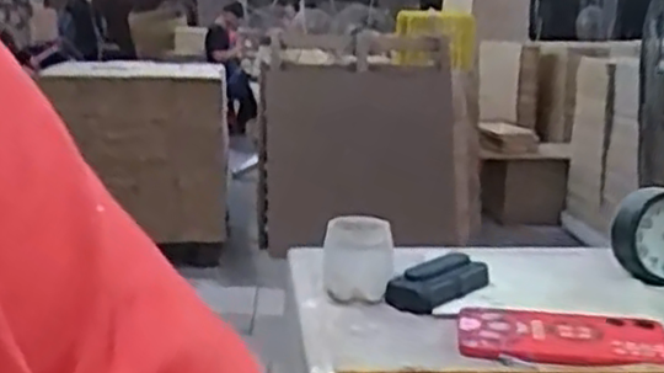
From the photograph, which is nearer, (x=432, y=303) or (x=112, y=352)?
(x=112, y=352)

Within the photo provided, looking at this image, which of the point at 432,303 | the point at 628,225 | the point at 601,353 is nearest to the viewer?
the point at 601,353

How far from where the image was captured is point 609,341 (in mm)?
666

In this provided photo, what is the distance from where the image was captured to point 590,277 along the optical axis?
861 millimetres

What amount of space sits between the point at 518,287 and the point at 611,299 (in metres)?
0.10

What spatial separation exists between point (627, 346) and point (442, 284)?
0.17 m

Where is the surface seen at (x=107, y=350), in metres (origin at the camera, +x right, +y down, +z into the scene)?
(-0.050, 0.036, 0.192)

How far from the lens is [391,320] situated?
29.18 inches

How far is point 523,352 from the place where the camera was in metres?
0.66

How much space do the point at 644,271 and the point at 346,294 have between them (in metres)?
0.31

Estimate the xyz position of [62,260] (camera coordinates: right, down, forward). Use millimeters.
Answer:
(-60, 16, 191)

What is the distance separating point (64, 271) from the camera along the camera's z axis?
19.0cm

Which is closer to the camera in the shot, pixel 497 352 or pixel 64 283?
pixel 64 283

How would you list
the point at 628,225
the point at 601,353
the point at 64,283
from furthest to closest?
the point at 628,225, the point at 601,353, the point at 64,283

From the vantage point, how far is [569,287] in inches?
33.02

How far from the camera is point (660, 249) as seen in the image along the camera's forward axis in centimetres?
85.6

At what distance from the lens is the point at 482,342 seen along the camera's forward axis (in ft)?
2.20

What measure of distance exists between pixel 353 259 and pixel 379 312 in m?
0.16

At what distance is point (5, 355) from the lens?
0.533 ft

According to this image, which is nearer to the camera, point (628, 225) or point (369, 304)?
point (369, 304)

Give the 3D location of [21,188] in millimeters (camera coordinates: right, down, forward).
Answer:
(-67, 1, 187)
